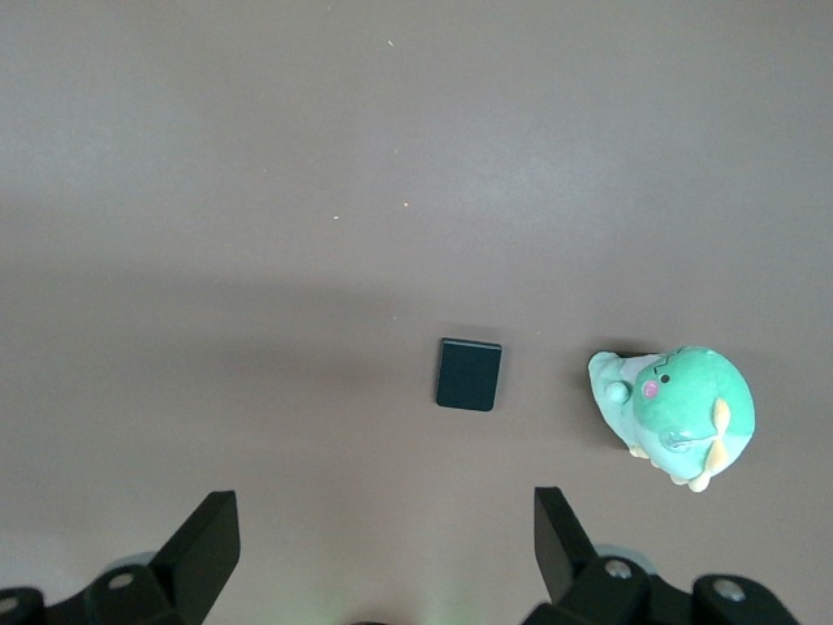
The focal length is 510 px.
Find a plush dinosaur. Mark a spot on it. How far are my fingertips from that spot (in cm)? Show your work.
Where the fingertips would meet: at (386, 498), depth ≈ 16.4 cm
Plush dinosaur: at (681, 409), depth ≈ 44.5 cm
Ahead = object depth - fingertip depth = 44.5 - 16.4 = 28.1 cm
Right of the fingertips ≈ 24.4 cm
Down from the fingertips ≈ 2.5 cm
Straight-line distance = √(ahead² + right² + down²) = √(28.1² + 24.4² + 2.5²) = 37.3 cm
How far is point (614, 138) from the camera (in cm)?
56.6
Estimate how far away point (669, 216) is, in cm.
58.0
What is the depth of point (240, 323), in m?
0.616
